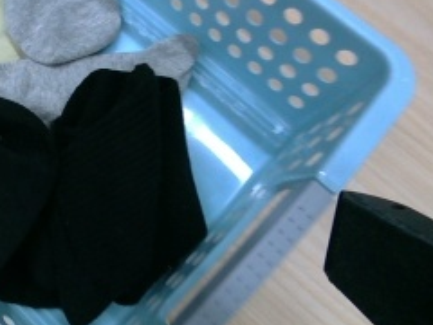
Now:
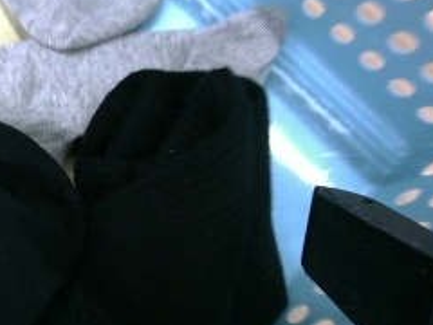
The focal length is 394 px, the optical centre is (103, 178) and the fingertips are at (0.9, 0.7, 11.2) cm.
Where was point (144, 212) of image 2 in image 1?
[95, 150]
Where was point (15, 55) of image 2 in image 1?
[17, 68]
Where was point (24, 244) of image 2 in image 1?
[19, 181]
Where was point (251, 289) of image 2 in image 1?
[174, 213]
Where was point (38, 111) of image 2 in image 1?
[31, 101]
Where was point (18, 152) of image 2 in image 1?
[18, 114]
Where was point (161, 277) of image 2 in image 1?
[106, 192]
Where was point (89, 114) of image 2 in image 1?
[65, 102]
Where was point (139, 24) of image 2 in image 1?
[102, 48]
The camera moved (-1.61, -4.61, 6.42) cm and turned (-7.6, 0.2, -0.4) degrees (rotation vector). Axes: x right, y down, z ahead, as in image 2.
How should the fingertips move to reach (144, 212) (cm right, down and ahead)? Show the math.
In image 1: (95, 150)
Lens distortion: small
Corrected for the turn = (95, 150) rotated by (7.6, -0.2, 0.4) degrees = (94, 97)
Disparity in y = 97 - 212 = -115 px
Pixels from centre = 97 - 178 = -81 px
Depth = (focal length * move down - pixels from centre * move ahead) / disparity = (394 * (-4.61) - (-81) * 6.42) / (-115) = (-1816.34 - (-520.02)) / (-115) = -1296.32 / (-115) = 11.3 cm
Right of the camera = (x - centre x) * depth / focal length = (144 - 103) * 11.3 / 394 = 1.2 cm
Down from the camera = (y - centre y) * depth / focal length = (212 - 178) * 11.3 / 394 = 1.0 cm
From the fingertips = (right, down, depth) - fingertips = (1.2, 1.0, 11.3) - (0.9, 0.7, 11.2) = (0.3, 0.3, 0.1) cm
Between the fingers? yes
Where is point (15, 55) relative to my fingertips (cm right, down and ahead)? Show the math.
In image 1: (17, 68)
Lens distortion: small
Corrected for the turn = (17, 68) rotated by (7.6, -0.2, 0.4) degrees = (12, 8)
Disparity in y = 8 - 55 = -47 px
Pixels from centre = 8 - 178 = -170 px
Depth = (focal length * move down - pixels from centre * move ahead) / disparity = (394 * (-4.61) - (-170) * 6.42) / (-47) = (-1816.34 - (-1091.4)) / (-47) = -724.94 / (-47) = 15.4 cm
Right of the camera = (x - centre x) * depth / focal length = (15 - 103) * 15.4 / 394 = -3.4 cm
Down from the camera = (y - centre y) * depth / focal length = (55 - 178) * 15.4 / 394 = -4.8 cm
From the fingertips = (right, down, depth) - fingertips = (-3.4, -4.8, 15.4) - (0.9, 0.7, 11.2) = (-4.3, -5.5, 4.2) cm
Between the fingers? no
